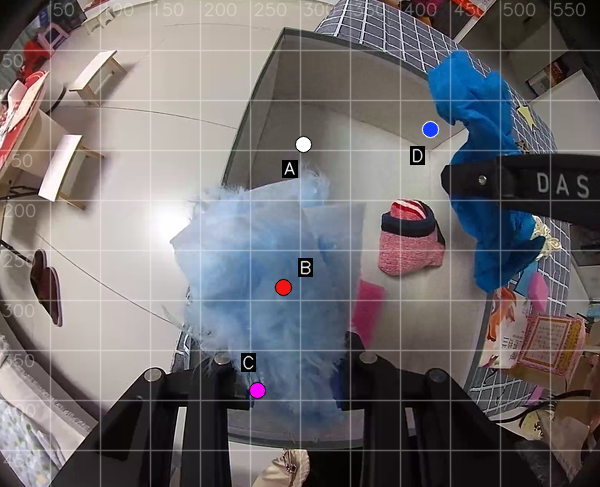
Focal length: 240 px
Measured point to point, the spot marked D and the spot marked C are 283 mm apart.
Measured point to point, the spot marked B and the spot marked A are 187 mm apart.
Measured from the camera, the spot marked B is 73 mm away.
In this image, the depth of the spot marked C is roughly 70 mm.
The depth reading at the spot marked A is 222 mm.
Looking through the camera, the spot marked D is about 216 mm away.
